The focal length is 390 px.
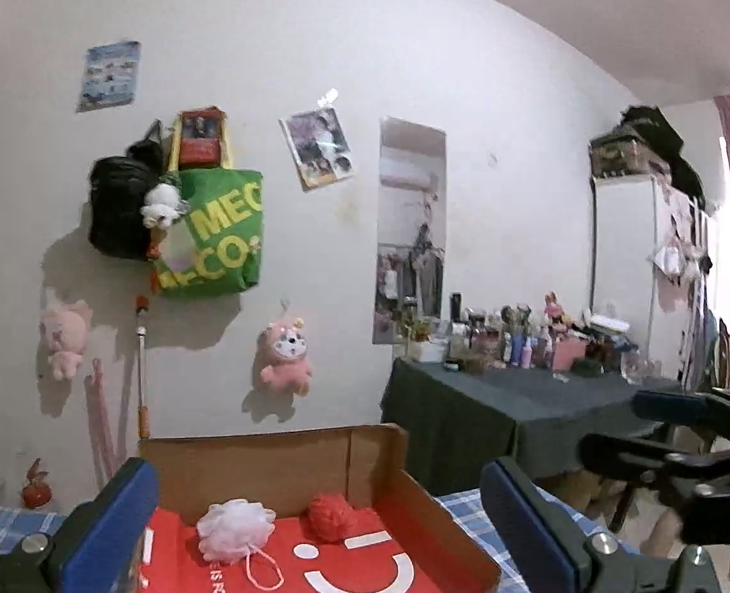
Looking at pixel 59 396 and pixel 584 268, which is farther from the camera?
pixel 584 268

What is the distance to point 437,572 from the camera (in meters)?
0.38

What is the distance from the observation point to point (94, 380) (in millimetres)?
1075

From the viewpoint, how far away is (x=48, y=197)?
977mm

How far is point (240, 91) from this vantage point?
1.21 meters

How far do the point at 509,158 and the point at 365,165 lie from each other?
74.7cm

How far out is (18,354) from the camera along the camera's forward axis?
3.132 feet

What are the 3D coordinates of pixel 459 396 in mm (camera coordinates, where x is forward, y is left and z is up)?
(1092, -280, -283)

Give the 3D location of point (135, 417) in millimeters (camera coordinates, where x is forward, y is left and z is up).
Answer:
(1138, 792, -404)

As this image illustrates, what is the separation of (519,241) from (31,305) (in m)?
2.01

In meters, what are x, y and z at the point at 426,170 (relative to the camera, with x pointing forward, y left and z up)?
(1.510, -0.252, 0.509)

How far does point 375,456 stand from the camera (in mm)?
533

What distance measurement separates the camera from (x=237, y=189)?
1.07 meters

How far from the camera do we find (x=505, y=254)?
1.70 meters

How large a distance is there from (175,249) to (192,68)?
0.72 metres

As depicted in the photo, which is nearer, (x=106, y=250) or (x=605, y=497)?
(x=106, y=250)

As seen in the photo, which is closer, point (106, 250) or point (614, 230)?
point (106, 250)

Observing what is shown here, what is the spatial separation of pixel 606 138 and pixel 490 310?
125.2 centimetres

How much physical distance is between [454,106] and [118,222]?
54.99 inches

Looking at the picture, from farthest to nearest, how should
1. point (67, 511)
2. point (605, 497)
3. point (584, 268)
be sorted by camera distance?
point (584, 268) → point (605, 497) → point (67, 511)

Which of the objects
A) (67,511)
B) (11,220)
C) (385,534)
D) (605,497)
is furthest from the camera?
(605,497)

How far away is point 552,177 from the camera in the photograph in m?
1.80

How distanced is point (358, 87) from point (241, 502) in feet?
4.76
